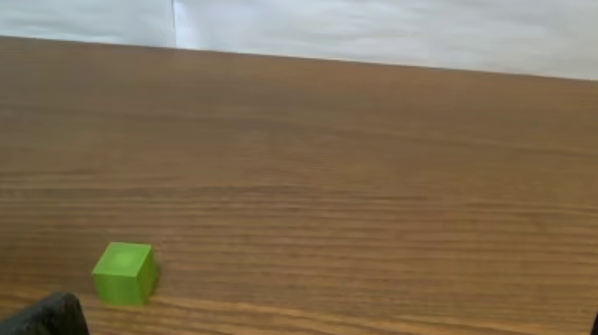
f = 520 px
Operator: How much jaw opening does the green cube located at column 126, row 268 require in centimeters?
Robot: About 3.6 cm.
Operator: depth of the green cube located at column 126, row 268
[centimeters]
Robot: About 30.4 cm.
